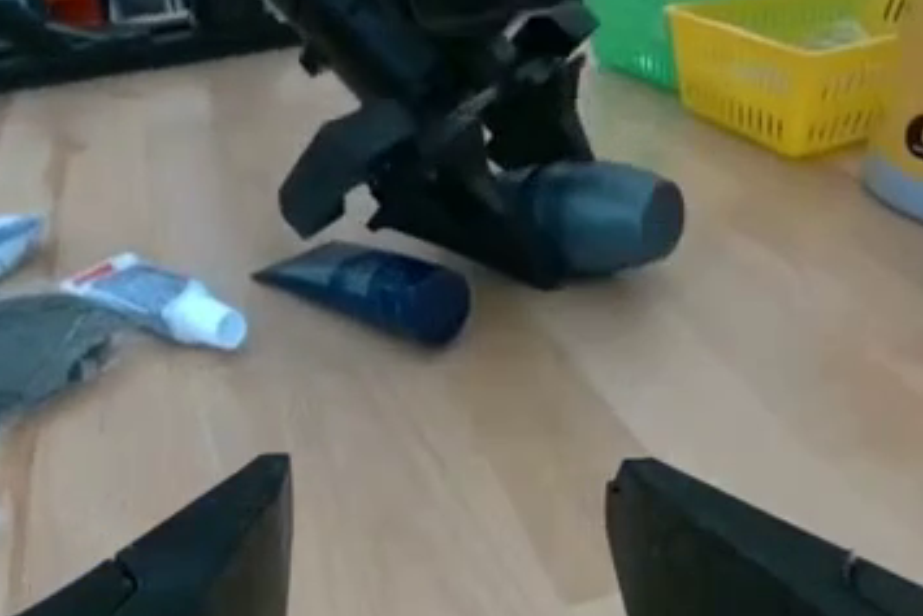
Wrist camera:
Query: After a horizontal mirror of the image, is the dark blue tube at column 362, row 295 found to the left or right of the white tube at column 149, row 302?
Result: Left.
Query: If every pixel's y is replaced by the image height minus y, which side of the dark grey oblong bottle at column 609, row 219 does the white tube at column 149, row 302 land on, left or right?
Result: Left.
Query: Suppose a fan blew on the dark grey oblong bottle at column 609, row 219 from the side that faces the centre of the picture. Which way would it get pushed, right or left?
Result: Right.
